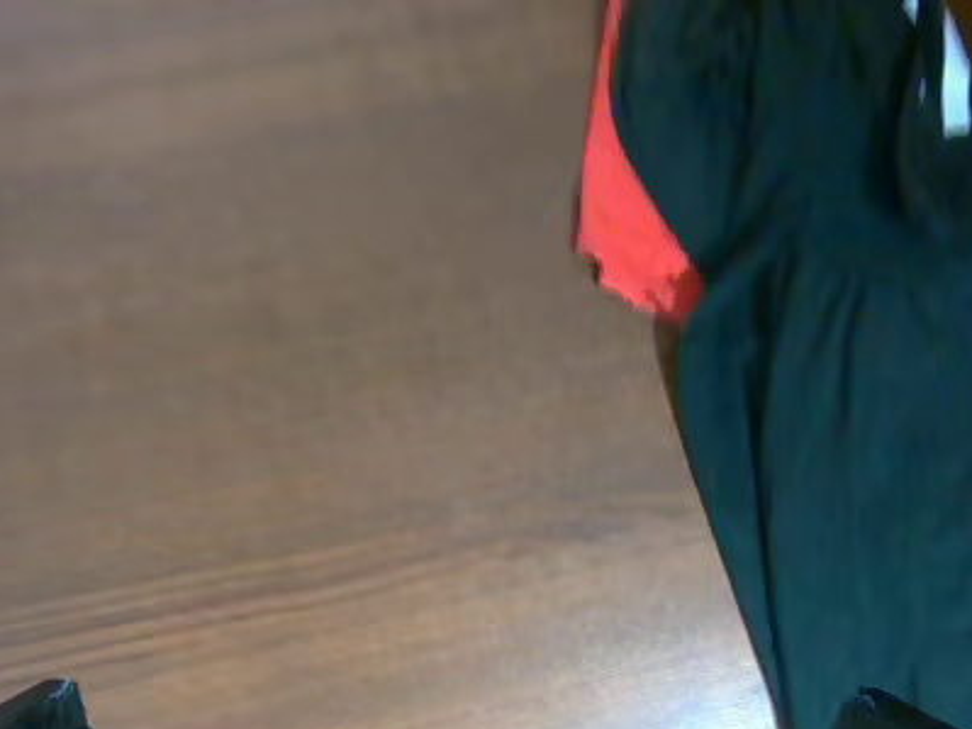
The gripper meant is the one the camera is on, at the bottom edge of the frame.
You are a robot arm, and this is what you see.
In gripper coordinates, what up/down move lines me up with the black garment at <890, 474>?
12.9 cm down.

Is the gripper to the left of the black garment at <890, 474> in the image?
Yes.

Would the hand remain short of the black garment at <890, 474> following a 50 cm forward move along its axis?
No.

